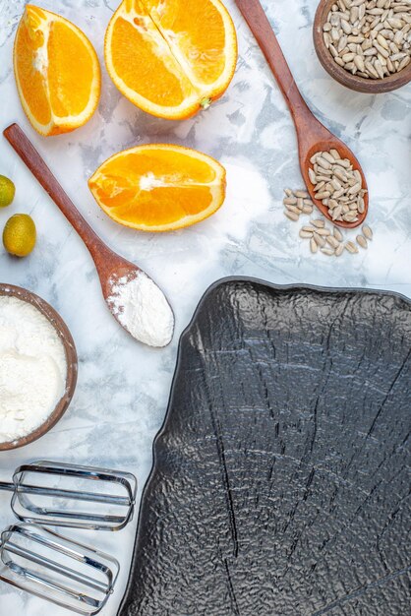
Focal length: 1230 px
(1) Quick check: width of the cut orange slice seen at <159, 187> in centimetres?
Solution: approximately 4.8 centimeters
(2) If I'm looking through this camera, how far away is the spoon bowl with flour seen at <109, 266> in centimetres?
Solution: approximately 70.1 centimeters
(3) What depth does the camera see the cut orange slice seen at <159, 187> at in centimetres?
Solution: approximately 68.2 centimeters
